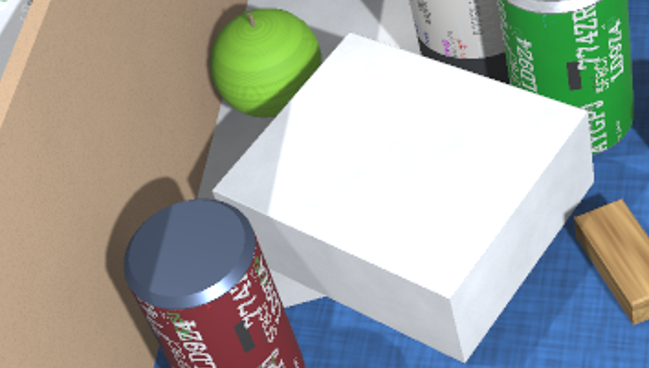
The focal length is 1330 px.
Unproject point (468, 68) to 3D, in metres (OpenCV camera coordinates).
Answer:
(0.084, -0.068, 0.799)

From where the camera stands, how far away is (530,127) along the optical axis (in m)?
0.721

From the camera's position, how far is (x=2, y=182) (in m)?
0.570

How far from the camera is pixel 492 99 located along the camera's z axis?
2.426 feet

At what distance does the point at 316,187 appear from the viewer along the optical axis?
724 mm

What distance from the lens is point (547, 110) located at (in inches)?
28.61

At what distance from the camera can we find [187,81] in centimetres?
80.5

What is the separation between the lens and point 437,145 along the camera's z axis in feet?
2.382

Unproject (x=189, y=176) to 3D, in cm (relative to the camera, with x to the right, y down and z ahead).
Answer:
(-8.2, -0.4, 80.6)

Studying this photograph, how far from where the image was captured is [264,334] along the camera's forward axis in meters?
0.656

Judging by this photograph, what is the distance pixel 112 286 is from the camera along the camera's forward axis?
27.08 inches

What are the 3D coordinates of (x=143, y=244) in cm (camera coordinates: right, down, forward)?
(-8.7, 3.0, 64.0)
